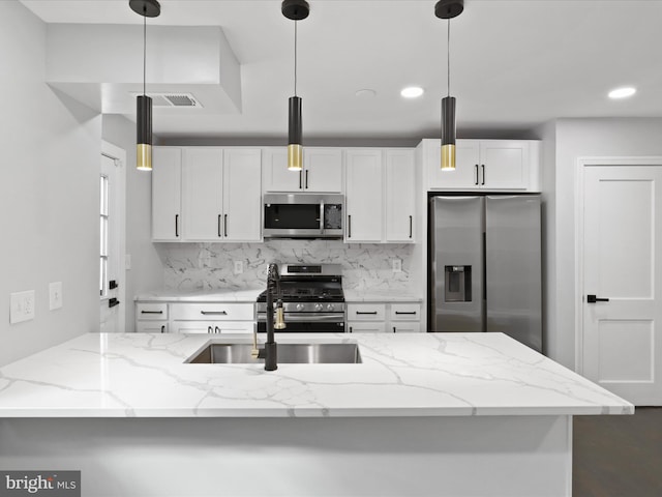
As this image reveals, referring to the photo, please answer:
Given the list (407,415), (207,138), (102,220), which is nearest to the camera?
(407,415)

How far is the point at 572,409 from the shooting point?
1.21m

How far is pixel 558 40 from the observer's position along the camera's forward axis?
85.9 inches

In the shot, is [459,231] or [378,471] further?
[459,231]

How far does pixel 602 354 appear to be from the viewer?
138 inches

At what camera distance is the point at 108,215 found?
3.26 m

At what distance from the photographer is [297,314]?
359cm

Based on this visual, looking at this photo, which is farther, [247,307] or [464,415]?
[247,307]

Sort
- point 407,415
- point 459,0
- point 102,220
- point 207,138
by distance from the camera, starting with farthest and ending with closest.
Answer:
point 207,138 → point 102,220 → point 459,0 → point 407,415

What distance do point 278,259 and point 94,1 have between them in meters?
2.79

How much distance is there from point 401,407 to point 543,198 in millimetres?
3095

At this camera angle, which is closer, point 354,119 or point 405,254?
point 354,119

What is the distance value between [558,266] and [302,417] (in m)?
2.95

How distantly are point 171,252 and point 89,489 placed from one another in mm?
3150

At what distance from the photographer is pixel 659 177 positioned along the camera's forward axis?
3.47m

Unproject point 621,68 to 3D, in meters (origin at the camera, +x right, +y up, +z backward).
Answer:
(1.77, 1.09, -2.54)

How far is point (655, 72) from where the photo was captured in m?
2.61

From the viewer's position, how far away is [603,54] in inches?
92.4

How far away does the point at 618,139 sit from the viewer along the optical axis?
3477mm

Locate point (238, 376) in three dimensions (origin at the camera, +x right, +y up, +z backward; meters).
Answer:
(-0.33, -0.45, -1.47)

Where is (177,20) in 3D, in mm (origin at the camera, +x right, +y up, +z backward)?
(-702, 1042, -1905)

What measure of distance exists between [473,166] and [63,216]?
3.10 metres

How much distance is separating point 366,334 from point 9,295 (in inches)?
61.9
